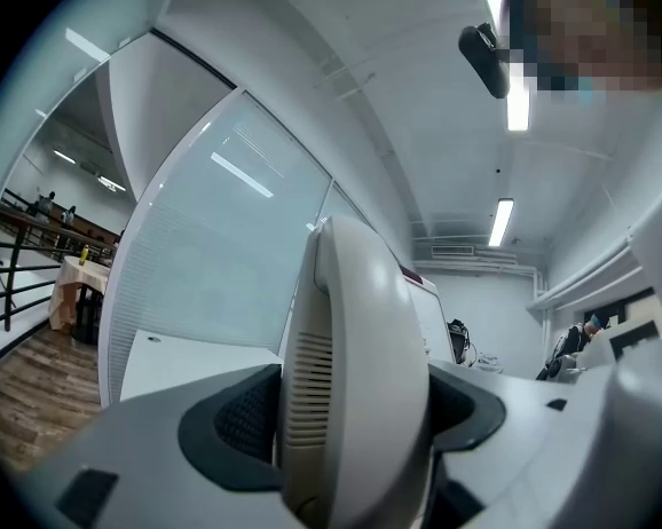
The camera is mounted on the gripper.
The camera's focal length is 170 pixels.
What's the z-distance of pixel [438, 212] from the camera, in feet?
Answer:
9.5 feet
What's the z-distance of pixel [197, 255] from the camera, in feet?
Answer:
2.7 feet
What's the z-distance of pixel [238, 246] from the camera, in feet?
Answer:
3.3 feet
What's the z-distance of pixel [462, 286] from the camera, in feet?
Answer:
10.7 feet
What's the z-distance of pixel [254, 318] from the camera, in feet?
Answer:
3.6 feet
